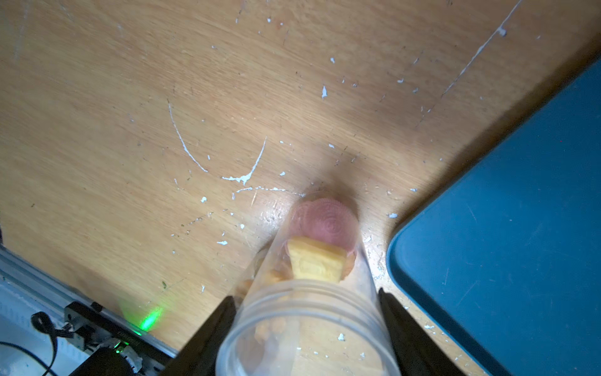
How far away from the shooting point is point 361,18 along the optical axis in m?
0.14

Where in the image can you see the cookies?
[312,257]

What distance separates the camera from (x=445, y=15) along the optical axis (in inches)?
5.26

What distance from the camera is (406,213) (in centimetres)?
17.0

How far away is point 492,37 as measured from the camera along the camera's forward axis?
0.13 meters

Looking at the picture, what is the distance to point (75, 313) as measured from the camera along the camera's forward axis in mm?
278

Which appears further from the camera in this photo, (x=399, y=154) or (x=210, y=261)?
(x=210, y=261)

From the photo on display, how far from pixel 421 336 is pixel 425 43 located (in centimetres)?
15.8

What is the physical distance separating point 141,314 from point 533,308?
16.17 inches

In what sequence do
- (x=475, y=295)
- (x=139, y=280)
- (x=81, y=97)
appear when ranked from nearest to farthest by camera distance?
1. (x=475, y=295)
2. (x=81, y=97)
3. (x=139, y=280)

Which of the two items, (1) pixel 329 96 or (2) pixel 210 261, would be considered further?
(2) pixel 210 261

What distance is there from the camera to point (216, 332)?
7.5cm

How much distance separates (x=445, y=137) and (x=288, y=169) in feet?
0.39

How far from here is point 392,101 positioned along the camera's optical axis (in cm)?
15.2

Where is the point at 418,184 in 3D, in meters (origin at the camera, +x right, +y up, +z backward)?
(0.088, 0.001, -0.162)

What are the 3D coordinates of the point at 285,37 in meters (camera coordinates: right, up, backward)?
(-0.014, 0.103, -0.156)

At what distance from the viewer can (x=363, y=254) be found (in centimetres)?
18.1

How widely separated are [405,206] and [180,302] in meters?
0.27
